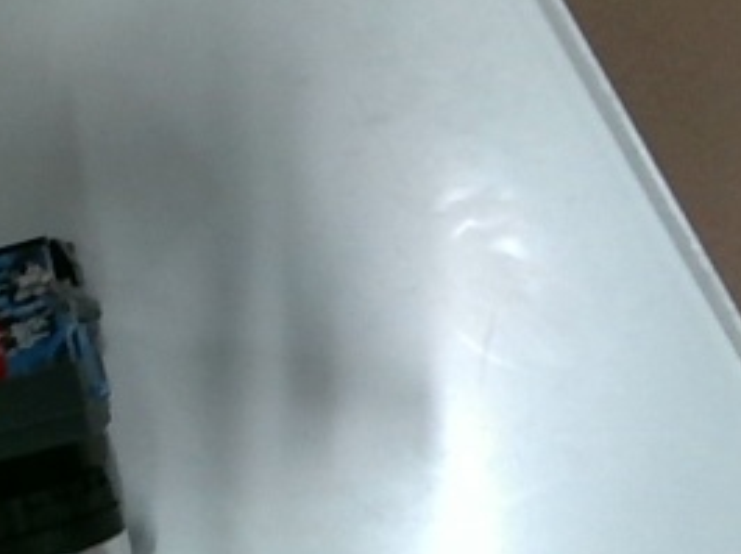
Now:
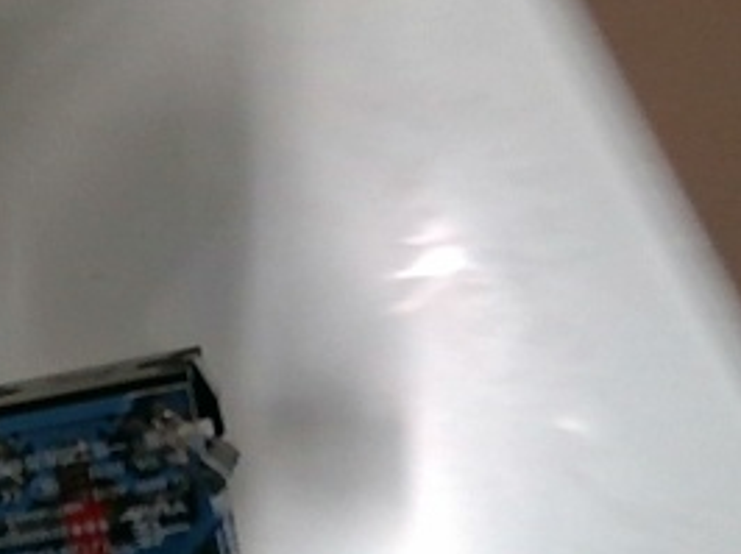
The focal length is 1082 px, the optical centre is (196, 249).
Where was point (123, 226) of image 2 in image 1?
[123, 93]
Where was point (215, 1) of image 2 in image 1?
out of view
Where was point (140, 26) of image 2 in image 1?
out of view
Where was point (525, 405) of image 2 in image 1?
[467, 234]
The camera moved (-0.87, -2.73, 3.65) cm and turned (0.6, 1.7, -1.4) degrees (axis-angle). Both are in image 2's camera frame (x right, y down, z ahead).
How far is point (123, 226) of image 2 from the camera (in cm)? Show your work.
In image 1: (123, 93)
Lens distortion: small
Without the rotation = (123, 93) rotated by (-0.6, -1.7, 1.4) degrees = (95, 102)
Parallax in y = 102 − 226 = -124 px
Pixels from centre = 102 − 249 = -147 px
Depth = (focal length × move down − pixels from centre × move ahead) ÷ parallax = (1082 × (-2.73) − (-147) × 3.65) ÷ (-124) = (-2953.86 − (-536.55)) ÷ (-124) = -2417.31 ÷ (-124) = 19.5 cm
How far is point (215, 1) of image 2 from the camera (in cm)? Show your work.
In image 1: out of view, so can't triangulate
Depth by eye ≈ 19.5 cm
